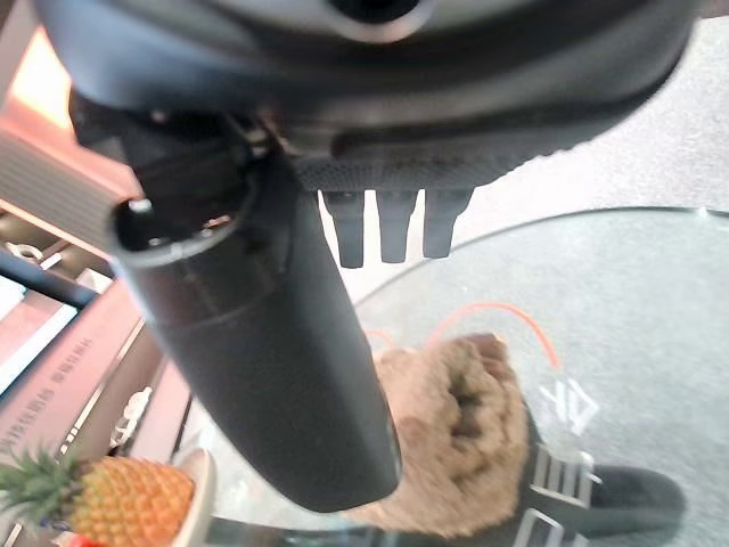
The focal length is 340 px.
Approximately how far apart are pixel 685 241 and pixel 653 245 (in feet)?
0.040

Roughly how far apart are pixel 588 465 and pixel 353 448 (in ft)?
0.391

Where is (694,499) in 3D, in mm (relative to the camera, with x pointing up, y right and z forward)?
(-81, 125, 127)

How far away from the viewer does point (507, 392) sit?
17.2 cm

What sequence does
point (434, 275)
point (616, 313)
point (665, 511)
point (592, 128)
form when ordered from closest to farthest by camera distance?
point (592, 128) → point (665, 511) → point (616, 313) → point (434, 275)

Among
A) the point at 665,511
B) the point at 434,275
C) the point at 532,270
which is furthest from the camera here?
the point at 434,275

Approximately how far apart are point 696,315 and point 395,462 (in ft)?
0.479

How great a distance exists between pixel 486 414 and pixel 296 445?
11.9 cm

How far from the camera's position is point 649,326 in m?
0.155

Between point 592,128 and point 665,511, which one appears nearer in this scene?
point 592,128

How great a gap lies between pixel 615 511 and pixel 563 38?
171 millimetres

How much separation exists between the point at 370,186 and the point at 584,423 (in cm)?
15.0

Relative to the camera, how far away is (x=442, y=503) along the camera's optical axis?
0.154m

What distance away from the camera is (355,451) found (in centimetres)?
8.2

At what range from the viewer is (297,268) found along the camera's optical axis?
6.1cm

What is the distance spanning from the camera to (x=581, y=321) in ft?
0.578

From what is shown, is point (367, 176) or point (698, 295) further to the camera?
point (698, 295)

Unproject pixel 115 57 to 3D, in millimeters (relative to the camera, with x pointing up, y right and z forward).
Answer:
(30, -33, 45)

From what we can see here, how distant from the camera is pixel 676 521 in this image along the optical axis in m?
0.127

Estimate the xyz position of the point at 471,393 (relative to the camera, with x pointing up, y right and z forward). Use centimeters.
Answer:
(-5.3, 5.2, 16.7)

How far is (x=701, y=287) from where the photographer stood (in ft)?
0.477

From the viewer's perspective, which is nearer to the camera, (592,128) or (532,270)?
(592,128)

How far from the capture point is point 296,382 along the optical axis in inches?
2.65
